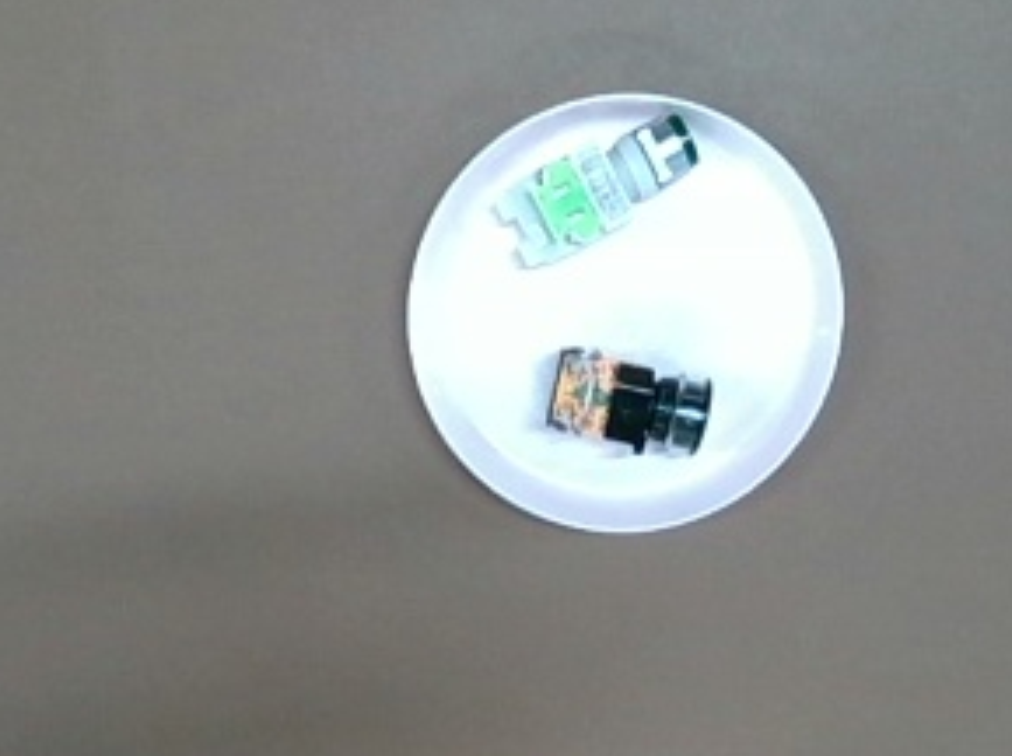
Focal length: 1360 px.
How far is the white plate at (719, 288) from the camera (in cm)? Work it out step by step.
Real size ~ 18.5 cm
Opposite edges: (407, 313), (842, 313)
Apparent size = 842 - 407 = 435 px
Distance from the camera = focal length * real size / apparent size = 1360 * 18.5 / 435 = 57.8 cm
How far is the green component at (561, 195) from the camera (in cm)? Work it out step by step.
Real size ~ 3.5 cm
Opposite edges: (547, 166), (586, 244)
Apparent size = sqrt((586 - 547)**2 + (244 - 166)**2) = 87 px
Distance from the camera = focal length * real size / apparent size = 1360 * 3.5 / 87 = 54.7 cm
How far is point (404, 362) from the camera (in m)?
0.597
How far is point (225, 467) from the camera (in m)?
0.607
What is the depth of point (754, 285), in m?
0.585
